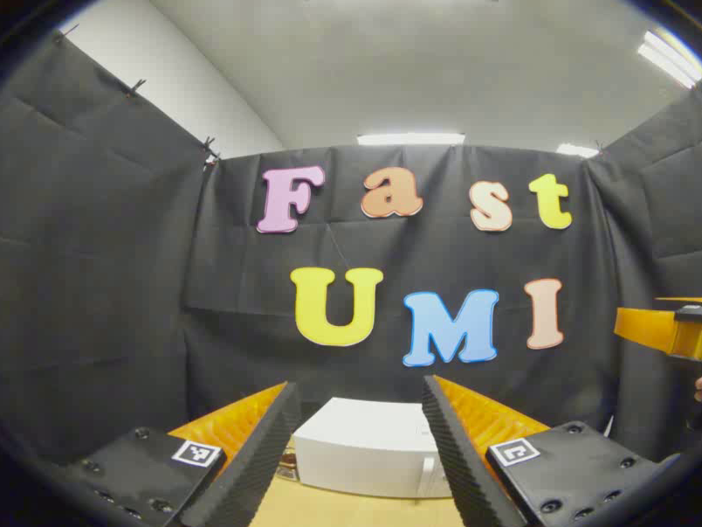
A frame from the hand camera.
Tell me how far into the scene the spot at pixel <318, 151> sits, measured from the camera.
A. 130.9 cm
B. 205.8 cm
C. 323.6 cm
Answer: A
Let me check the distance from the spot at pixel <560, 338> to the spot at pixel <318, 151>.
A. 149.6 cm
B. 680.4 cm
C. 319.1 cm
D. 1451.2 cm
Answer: A
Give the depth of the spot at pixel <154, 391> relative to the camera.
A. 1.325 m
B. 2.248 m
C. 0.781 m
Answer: C
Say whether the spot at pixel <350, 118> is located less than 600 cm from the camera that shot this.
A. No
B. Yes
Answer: B
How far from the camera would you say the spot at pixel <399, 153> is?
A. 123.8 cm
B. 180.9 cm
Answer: A
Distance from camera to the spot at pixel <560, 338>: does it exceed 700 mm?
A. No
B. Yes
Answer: B
